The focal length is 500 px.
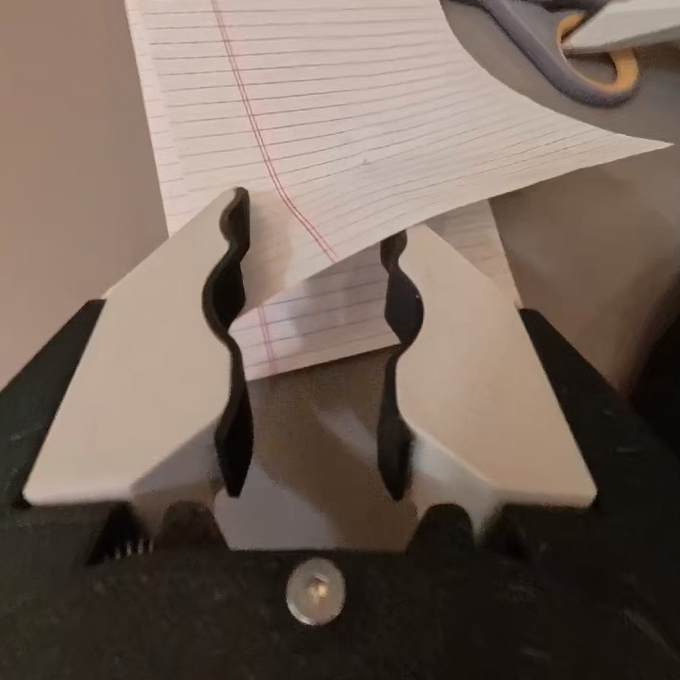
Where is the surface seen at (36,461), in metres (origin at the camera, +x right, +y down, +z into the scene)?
(-0.040, 0.015, 0.069)

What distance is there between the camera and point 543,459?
0.072 metres

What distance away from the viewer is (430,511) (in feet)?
0.216

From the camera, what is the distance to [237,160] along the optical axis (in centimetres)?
17.6

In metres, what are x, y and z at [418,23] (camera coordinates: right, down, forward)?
(0.035, -0.143, 0.201)

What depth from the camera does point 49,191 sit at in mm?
163

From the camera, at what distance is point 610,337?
21.8cm

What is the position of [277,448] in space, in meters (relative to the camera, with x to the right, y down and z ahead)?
(-0.022, 0.034, 0.179)

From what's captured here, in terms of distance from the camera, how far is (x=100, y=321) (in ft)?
0.292

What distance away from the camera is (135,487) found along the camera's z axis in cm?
6.7

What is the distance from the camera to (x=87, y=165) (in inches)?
6.52

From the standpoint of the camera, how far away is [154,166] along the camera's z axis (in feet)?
0.561
